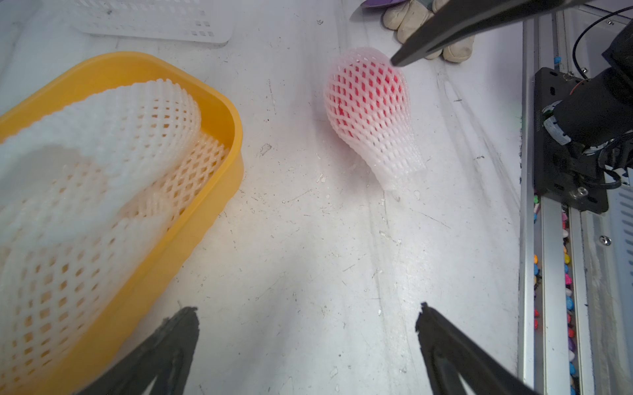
> where's the yellow tray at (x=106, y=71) from the tool tip, lateral vertical and depth
(in millimetres)
left by 182, up by 90 and forward by 161
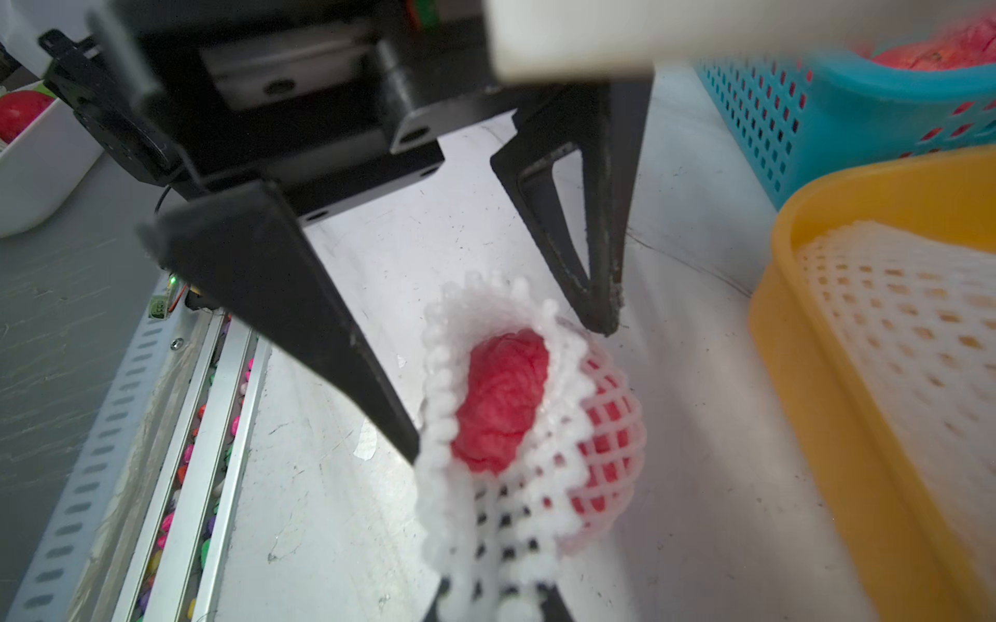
> where's the smooth yellow plastic tray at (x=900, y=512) from the tool tip, lateral vertical and depth
(in millimetres)
right by 121, down by 10 and forward by 5
